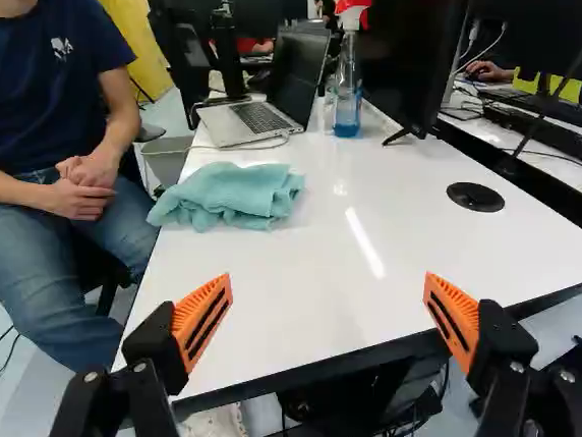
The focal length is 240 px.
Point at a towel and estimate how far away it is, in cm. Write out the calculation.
Pixel: (228, 196)
Edges: (161, 197), (297, 197)
Apparent size = 297 - 161 = 136 px
Physical size: about 18.8 cm
Distance from the camera = focal length * physical size / apparent size = 240 * 18.8 / 136 = 33.2 cm
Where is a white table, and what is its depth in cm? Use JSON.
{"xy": [396, 267], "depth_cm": 28.9}
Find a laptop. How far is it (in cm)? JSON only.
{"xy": [257, 111], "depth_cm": 72.0}
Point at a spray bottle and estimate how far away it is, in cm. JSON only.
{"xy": [345, 68], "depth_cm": 53.0}
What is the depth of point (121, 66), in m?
0.703
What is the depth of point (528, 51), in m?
0.525
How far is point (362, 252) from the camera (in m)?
0.308
